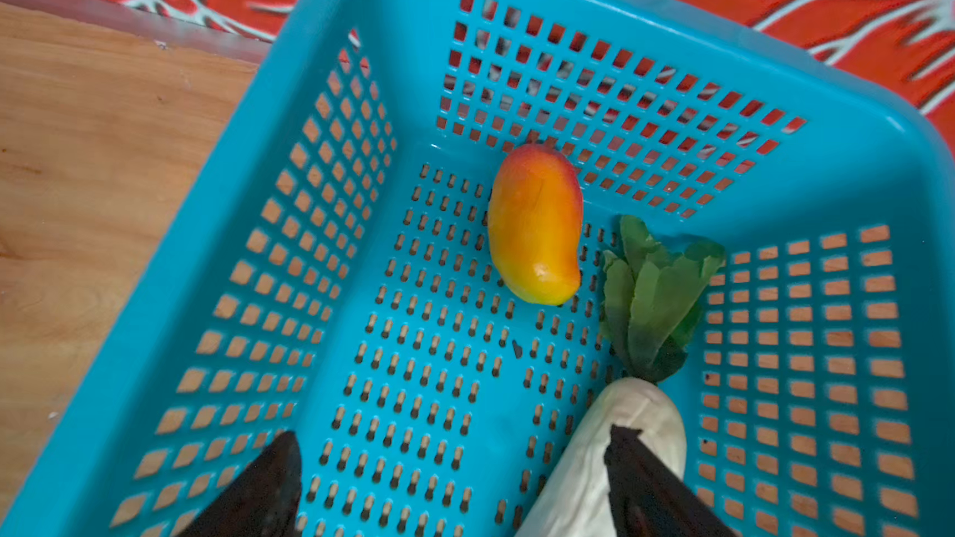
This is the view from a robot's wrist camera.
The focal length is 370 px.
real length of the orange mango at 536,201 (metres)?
0.078 m.
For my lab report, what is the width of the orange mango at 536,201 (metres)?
0.047 m.
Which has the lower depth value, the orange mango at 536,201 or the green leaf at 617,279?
The orange mango.
